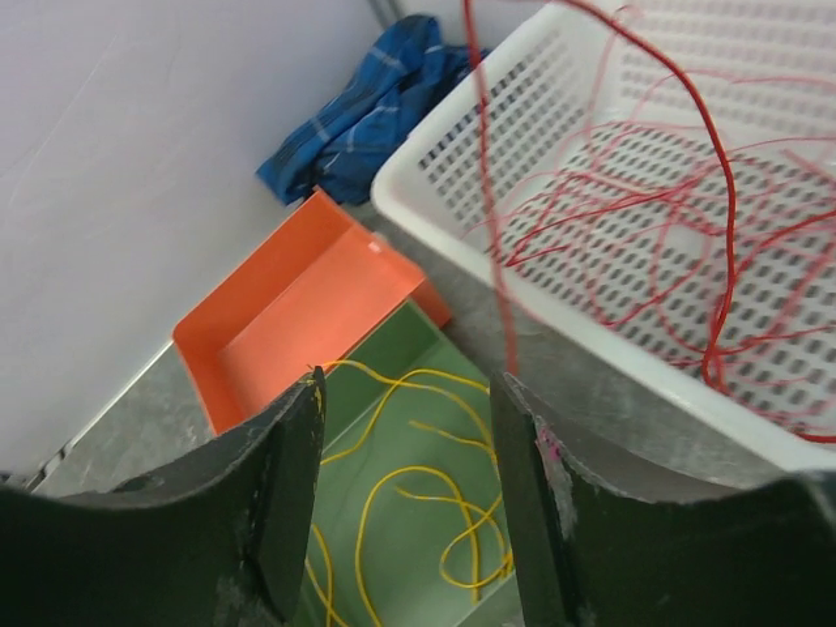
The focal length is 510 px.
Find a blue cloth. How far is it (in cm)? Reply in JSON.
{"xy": [337, 150], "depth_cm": 52.3}
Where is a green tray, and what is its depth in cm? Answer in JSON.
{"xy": [408, 532], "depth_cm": 33.8}
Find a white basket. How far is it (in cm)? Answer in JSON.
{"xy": [541, 71], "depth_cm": 41.5}
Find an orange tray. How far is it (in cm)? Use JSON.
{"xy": [323, 281], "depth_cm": 50.7}
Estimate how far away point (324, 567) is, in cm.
35.1
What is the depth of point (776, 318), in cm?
30.3
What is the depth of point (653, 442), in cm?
30.4
